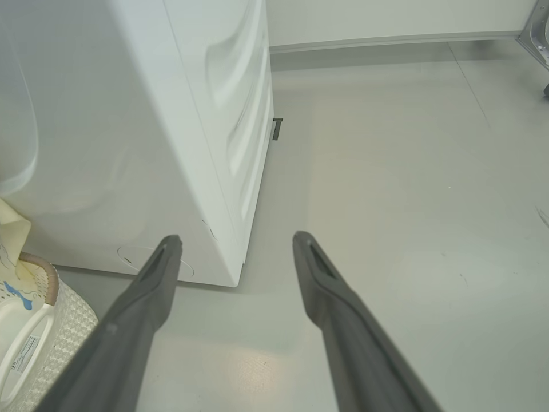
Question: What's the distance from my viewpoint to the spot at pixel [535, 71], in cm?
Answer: About 69.9 centimeters

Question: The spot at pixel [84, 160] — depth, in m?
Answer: About 0.213 meters

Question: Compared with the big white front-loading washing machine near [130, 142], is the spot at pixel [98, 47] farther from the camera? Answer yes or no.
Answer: No

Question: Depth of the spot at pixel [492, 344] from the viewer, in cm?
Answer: About 37.7 centimeters

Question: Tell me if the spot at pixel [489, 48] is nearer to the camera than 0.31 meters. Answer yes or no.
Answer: No

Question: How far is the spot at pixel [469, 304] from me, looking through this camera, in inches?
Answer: About 16.0 inches

